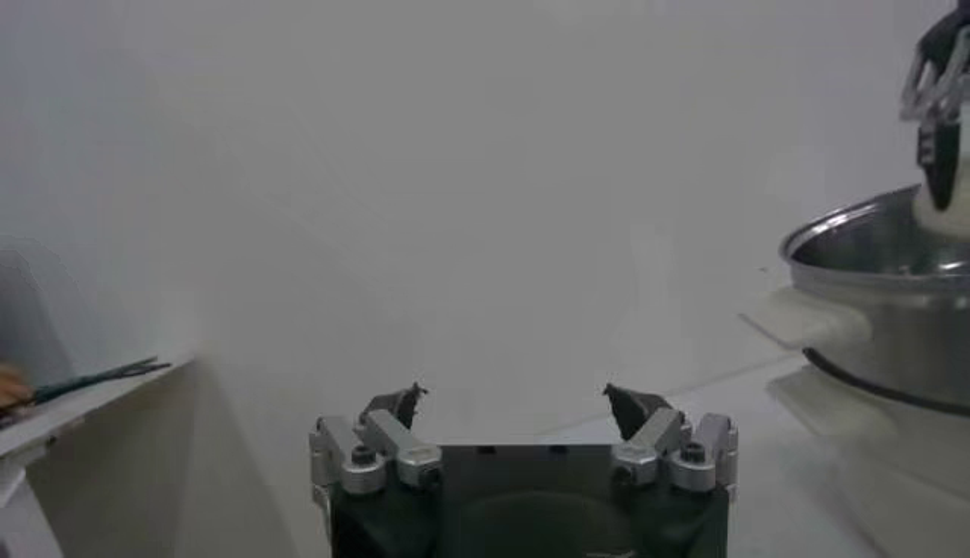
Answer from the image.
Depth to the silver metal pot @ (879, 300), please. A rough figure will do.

276mm

